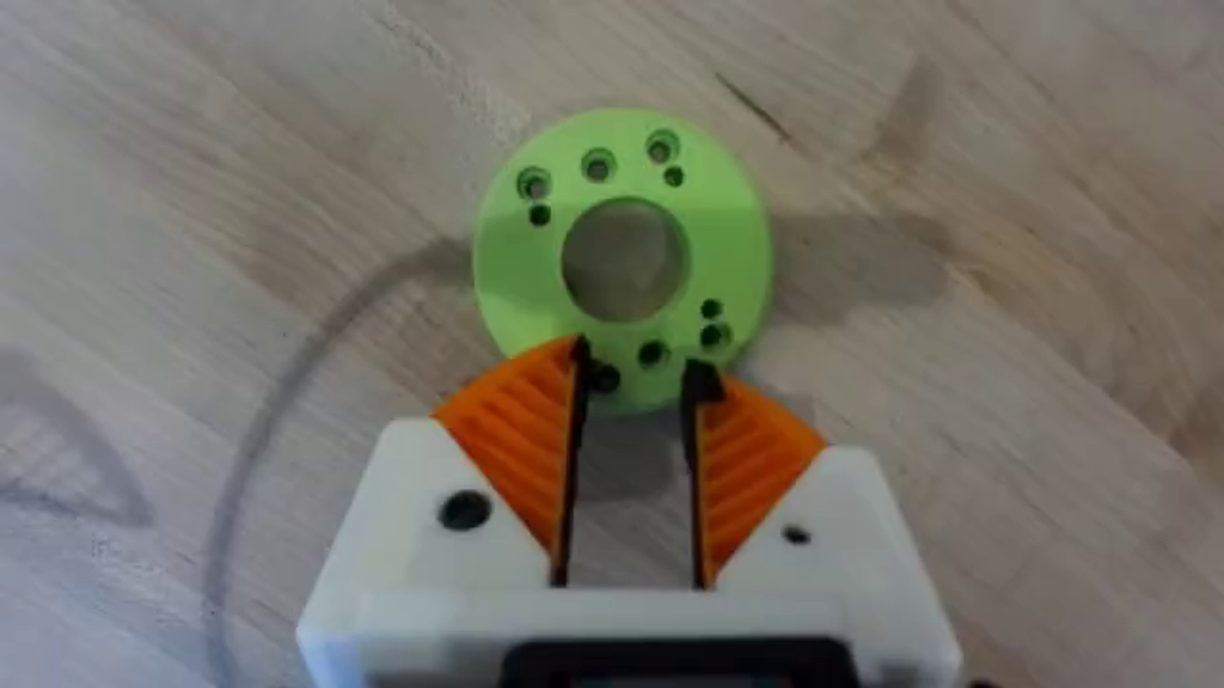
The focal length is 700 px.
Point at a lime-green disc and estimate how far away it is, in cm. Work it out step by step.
Location: (664, 165)
Endpoints: (494, 181), (756, 328)
Size in pixels = √((756 - 494)² + (328 - 181)²) = 300 px
Physical size ≈ 8.8 cm
Distance from the camera = focal length × physical size / size in pixels = 700 × 8.8 / 300 = 20.5 cm
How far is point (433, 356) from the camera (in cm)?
21.7
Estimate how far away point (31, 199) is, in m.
0.20
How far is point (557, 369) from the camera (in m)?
0.18
